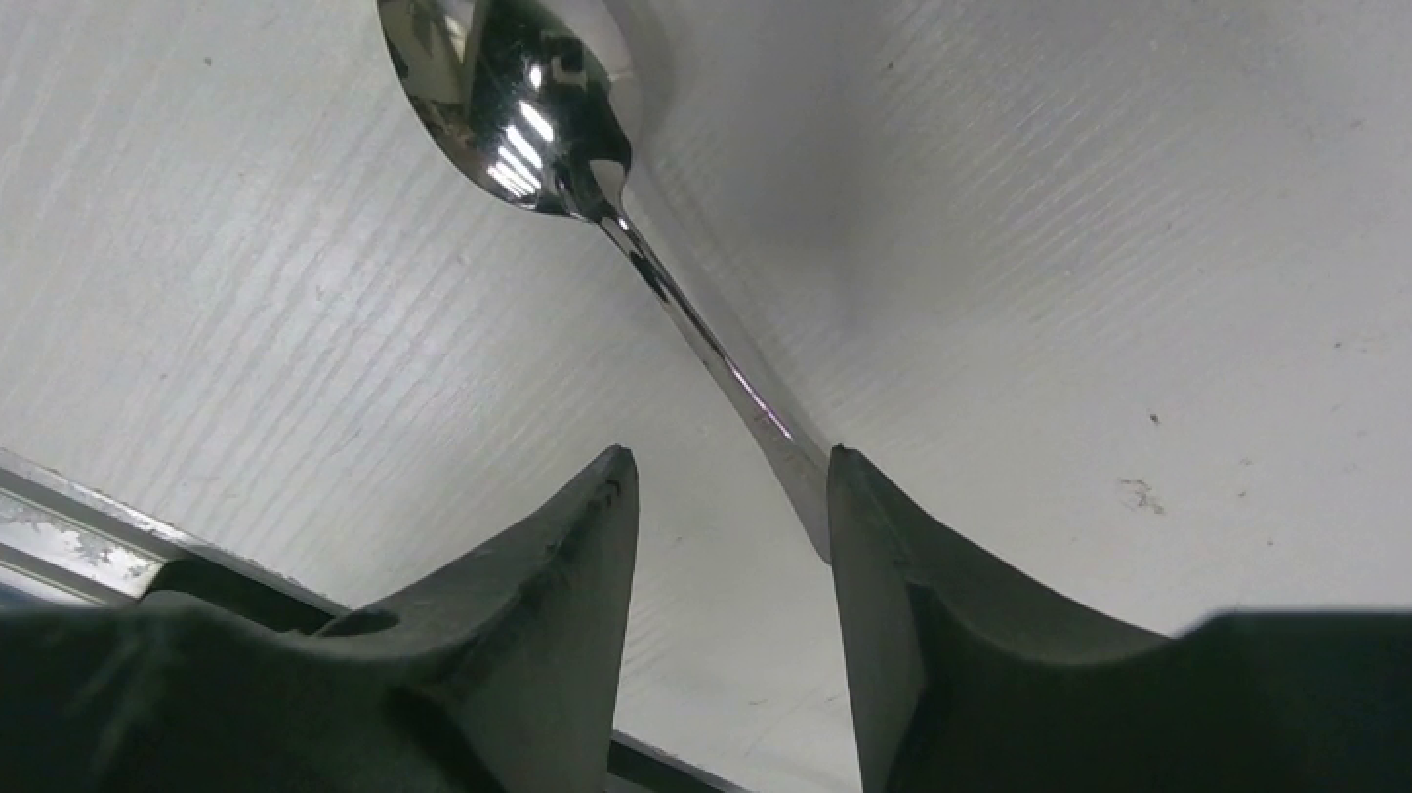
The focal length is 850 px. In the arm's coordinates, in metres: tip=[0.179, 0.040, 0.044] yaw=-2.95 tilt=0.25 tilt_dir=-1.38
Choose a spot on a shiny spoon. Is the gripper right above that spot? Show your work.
Shiny spoon: at (498, 24)
Where the gripper would land: (734, 355)
Offset right in the image ≈ -0.036 m
Offset up in the image ≈ 0.068 m
Image right, in the arm's axes = (cos(yaw), sin(yaw)) = (cos(-2.95), sin(-2.95)) = (-0.982, -0.190)
Image up, in the arm's axes = (-sin(yaw), cos(yaw)) = (0.190, -0.982)
Move = offset right · image right + offset up · image up = -0.036 · (-0.982, -0.190) + 0.068 · (0.190, -0.982) = (0.048, -0.060) m
Goal = tip + move = (0.179, 0.040) + (0.048, -0.060) = (0.227, -0.020) m
Distance to move = √(0.048² + (-0.060)²) = 0.077 m
Lined up (within 0.02 m)? 0.077 ≥ 0.02, so no
